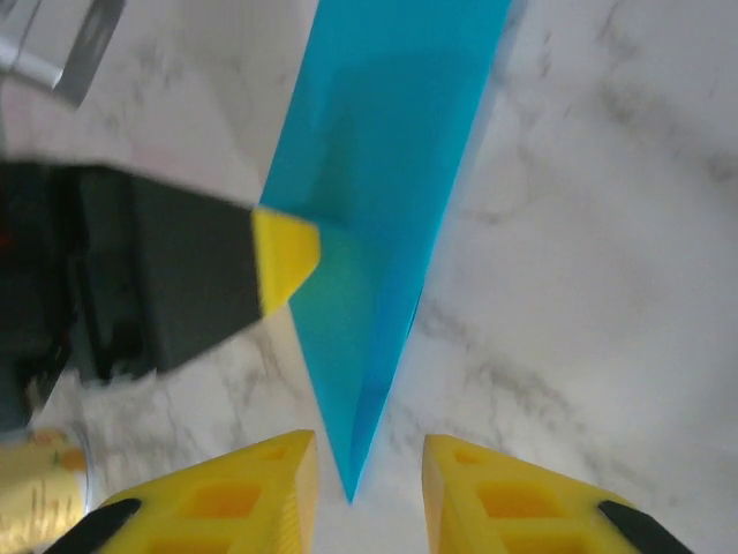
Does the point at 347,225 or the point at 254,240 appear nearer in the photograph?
the point at 254,240

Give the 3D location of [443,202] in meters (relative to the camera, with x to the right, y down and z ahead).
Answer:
(0.026, -0.027, 0.157)

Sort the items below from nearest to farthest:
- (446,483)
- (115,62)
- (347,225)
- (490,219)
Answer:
(446,483)
(490,219)
(347,225)
(115,62)

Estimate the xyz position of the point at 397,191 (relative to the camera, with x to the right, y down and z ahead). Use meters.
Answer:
(0.011, -0.033, 0.169)

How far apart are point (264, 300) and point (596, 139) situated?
0.112 metres

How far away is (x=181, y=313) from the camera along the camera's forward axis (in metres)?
0.134

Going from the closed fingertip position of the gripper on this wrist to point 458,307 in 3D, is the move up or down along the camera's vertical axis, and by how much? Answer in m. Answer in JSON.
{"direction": "up", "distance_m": 0.027}

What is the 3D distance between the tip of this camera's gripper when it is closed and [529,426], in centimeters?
6.6

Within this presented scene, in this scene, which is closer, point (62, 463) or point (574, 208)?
point (574, 208)

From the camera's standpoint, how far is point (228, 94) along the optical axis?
0.786 feet

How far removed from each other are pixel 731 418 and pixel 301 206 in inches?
6.41

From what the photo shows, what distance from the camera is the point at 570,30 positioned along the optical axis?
0.139 metres

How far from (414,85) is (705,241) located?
0.108 metres

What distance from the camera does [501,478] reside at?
2.78 inches

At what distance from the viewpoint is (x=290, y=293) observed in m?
0.157

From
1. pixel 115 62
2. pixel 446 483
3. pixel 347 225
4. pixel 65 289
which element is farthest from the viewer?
pixel 115 62

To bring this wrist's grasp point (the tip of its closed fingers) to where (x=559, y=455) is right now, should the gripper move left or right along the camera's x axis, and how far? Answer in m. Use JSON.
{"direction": "right", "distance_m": 0.055}

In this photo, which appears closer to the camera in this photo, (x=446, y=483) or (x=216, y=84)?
(x=446, y=483)

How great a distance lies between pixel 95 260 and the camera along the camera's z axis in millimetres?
125

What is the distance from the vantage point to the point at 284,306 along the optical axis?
0.203m

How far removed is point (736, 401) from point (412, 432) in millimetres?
93

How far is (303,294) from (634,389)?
0.125 meters

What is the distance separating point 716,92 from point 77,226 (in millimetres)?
172

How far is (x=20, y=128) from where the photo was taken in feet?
1.416

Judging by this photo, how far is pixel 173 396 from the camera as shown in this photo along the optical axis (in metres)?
0.246

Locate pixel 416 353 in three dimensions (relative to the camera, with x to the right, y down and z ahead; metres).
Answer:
(0.017, 0.026, 0.161)

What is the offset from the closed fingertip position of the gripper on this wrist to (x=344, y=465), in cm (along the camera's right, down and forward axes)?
(-1.0, 3.4, 7.9)
